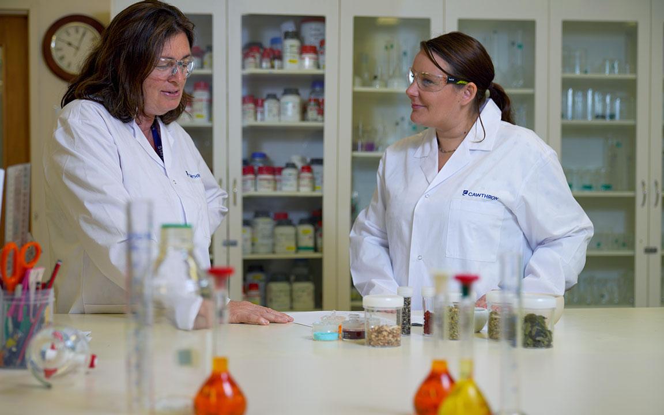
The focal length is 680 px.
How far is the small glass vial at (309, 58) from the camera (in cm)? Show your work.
Opposite edges: (309, 44), (309, 69)
Physical size parallel to the image plane ≈ 12.4 cm
Size in pixels = 69 − 44 = 25 px
Distance = focal length × physical size / size in pixels = 680 × 12.4 / 25 = 337.3 cm
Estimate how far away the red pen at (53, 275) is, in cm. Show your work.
Opposite edges: (62, 261), (45, 289)
Physical size parallel to the image plane ≈ 5.8 cm
Size in pixels = √((62 − 45)² + (289 − 261)²) = 33 px
Distance = focal length × physical size / size in pixels = 680 × 5.8 / 33 = 119.5 cm
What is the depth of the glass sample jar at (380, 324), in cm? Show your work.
Opposite edges: (383, 294), (383, 347)
Physical size parallel to the image plane ≈ 10.7 cm
Size in pixels = 347 − 294 = 53 px
Distance = focal length × physical size / size in pixels = 680 × 10.7 / 53 = 137.3 cm
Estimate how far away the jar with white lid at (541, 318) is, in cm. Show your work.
Opposite edges: (539, 294), (537, 348)
Physical size parallel to the image plane ≈ 10.8 cm
Size in pixels = √((539 − 537)² + (348 − 294)²) = 54 px
Distance = focal length × physical size / size in pixels = 680 × 10.8 / 54 = 136.0 cm
